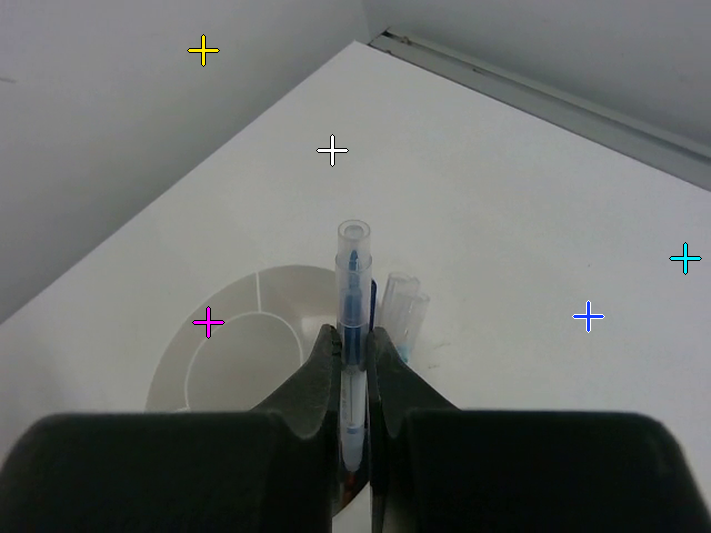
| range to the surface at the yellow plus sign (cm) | 51.0 |
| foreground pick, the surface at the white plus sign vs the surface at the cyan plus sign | surface at the cyan plus sign |
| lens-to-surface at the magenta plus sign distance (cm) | 26.2 |
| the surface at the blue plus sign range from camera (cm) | 29.5 |
